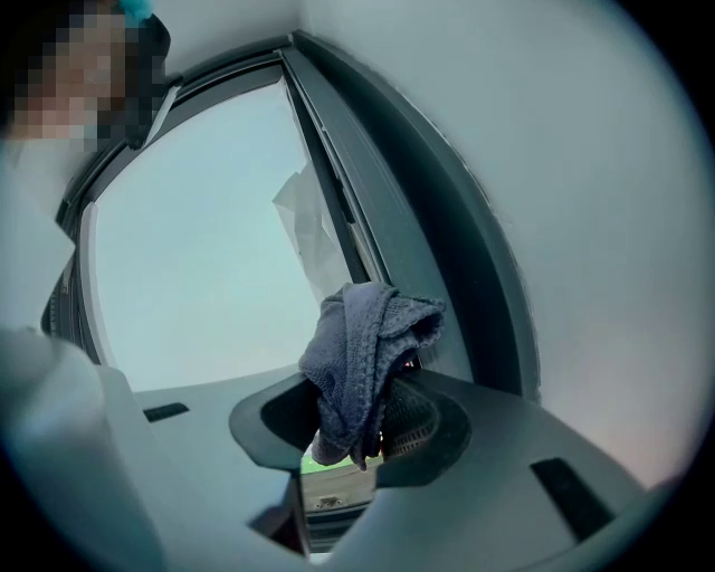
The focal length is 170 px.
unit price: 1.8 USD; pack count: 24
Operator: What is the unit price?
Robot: The unit price is 1.8 USD.
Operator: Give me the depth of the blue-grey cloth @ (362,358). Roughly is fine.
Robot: The depth is 7 cm.
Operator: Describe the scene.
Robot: A fisheye wrist-camera view shows a crumpled blue-grey cloth held at the end of a gripper. Behind it are a large pale panel in a dark frame and a plain light wall. A pixelated area covers part of the upper left corner.
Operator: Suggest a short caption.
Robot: Gripper holding a crumpled cloth
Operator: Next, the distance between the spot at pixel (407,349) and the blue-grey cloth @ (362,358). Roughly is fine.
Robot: It comes to 2 cm.
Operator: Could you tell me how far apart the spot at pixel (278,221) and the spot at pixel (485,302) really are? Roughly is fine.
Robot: approx 29 cm
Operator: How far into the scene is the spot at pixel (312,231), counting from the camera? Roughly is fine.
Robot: Looks like 19 cm.
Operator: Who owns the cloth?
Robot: Can't tell from the photo.
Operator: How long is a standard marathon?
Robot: About 42.2 kilometres
